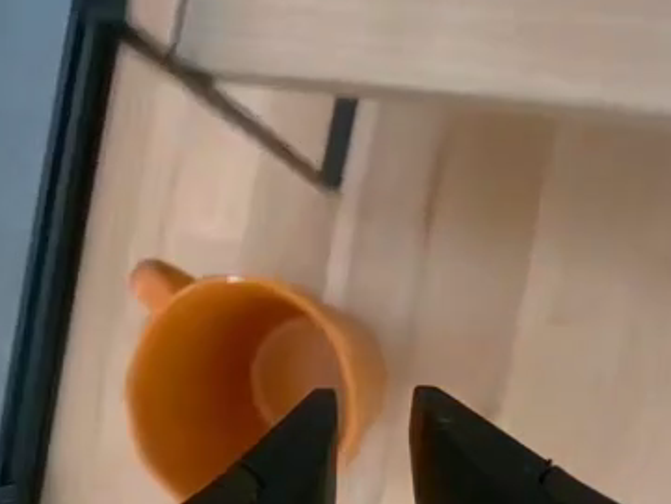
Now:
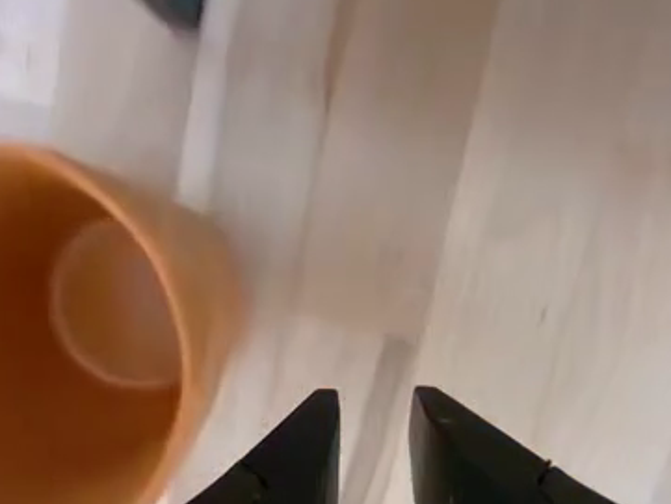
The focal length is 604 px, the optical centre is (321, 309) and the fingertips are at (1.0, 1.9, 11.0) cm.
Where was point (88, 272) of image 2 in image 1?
[278, 356]
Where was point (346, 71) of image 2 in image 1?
[440, 214]
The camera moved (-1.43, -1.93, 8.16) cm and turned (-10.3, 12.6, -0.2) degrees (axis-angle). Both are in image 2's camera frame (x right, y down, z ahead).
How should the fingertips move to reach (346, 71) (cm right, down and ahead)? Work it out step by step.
In image 1: (440, 214)
Lens distortion: small
Corrected for the turn = (440, 214) rotated by (10.3, -12.6, 0.2) degrees = (308, 101)
Disparity in x = 308 − 346 = -38 px
Pixels from centre = 308 − 321 = -13 px
Depth = (focal length × move right − pixels from centre × move ahead) / disparity = (604 × (-1.43) − (-13) × 8.16) / (-38) = (-863.72 − (-106.08)) / (-38) = -757.64 / (-38) = 19.9 cm
Right of the camera = (x − centre x) × depth / focal length = (346 − 321) × 19.9 / 604 = 0.8 cm
Down from the camera = (y − centre y) × depth / focal length = (71 − 309) × 19.9 / 604 = -7.8 cm
Offset = (right, down, depth) − fingertips = (0.8, -7.8, 19.9) − (1.0, 1.9, 11.0) = (-0.2, -9.7, 8.9) cm
If I closed now, would that point be between the fingertips? no
